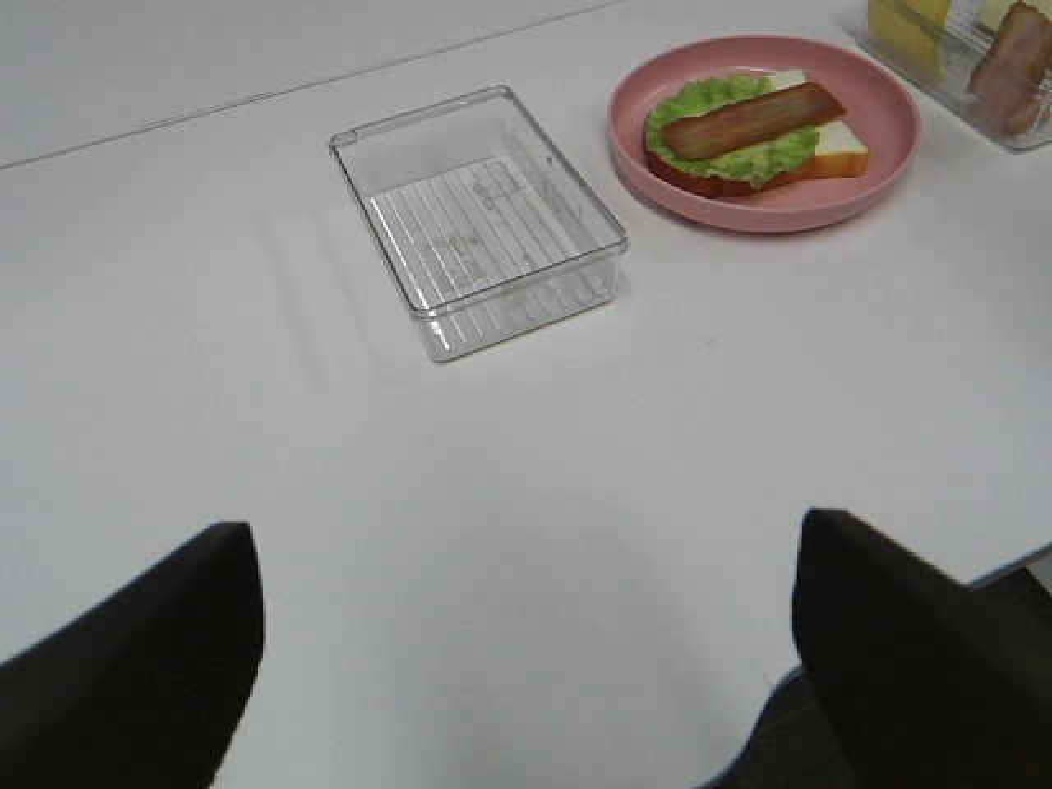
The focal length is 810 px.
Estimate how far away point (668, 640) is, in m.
0.361
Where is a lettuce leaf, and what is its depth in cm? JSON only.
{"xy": [758, 163], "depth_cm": 53.6}
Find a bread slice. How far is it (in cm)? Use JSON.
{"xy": [842, 155], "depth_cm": 54.3}
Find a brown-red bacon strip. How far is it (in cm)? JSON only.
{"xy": [732, 127], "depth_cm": 55.5}
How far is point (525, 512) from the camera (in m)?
0.408
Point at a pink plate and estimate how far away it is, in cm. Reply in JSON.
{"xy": [881, 115], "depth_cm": 57.7}
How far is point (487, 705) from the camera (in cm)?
34.8
